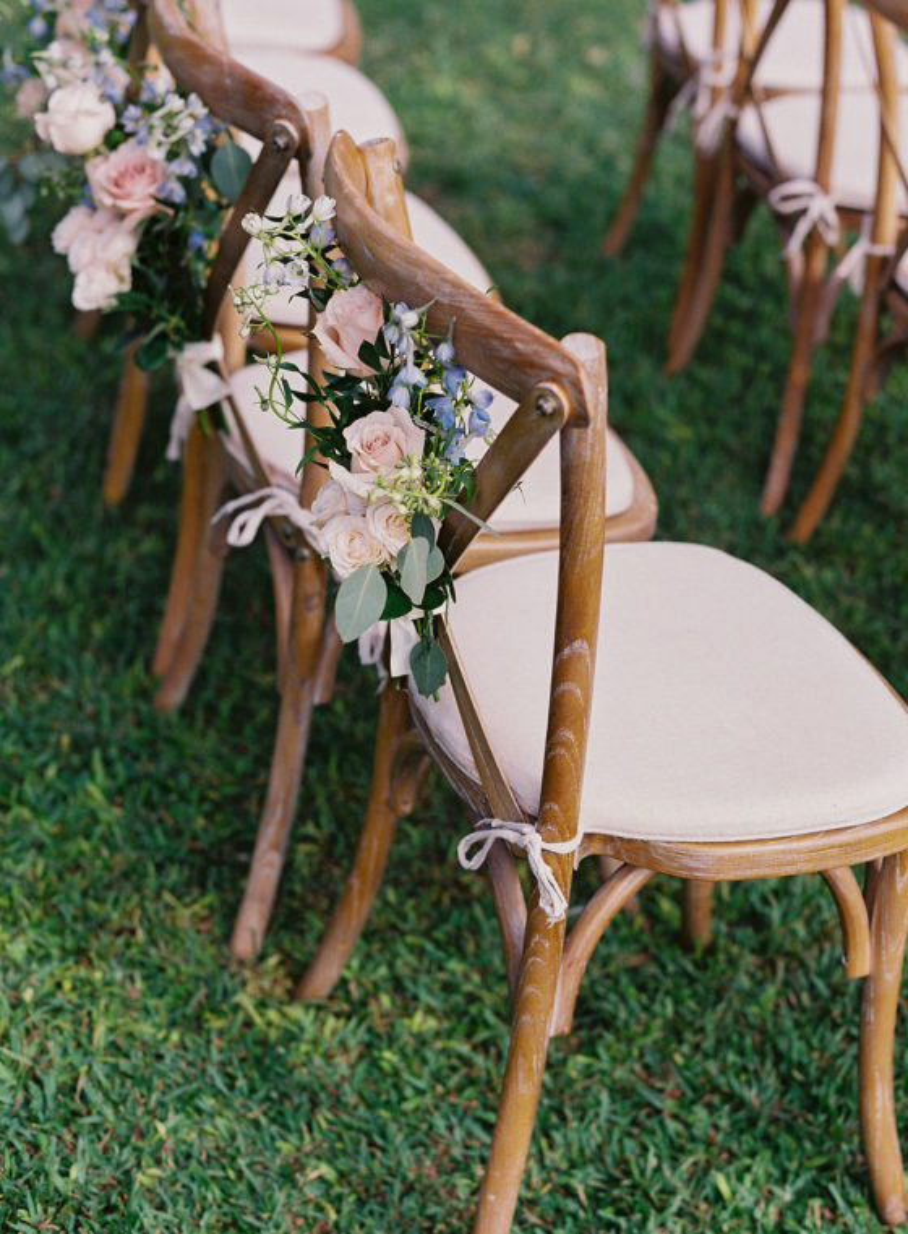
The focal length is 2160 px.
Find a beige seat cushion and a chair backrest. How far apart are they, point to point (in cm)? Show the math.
Beige seat cushion: at (334, 86), depth: about 285.0 cm
Chair backrest: at (532, 425), depth: about 153.8 cm
Offset in the image plane: about 60.2 cm
Depth offset = 285.0 - 153.8 = 131.2 cm
Distance = sqrt(offset in the image plane^2 + depth offset^2) = sqrt(60.2^2 + 131.2^2) = 144.4 cm
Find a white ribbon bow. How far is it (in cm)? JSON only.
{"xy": [195, 388], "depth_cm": 214.8}
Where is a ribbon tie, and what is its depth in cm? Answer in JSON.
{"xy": [532, 853], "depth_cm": 172.0}
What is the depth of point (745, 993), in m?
2.254
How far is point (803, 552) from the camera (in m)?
2.925
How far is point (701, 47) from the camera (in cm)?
316.0
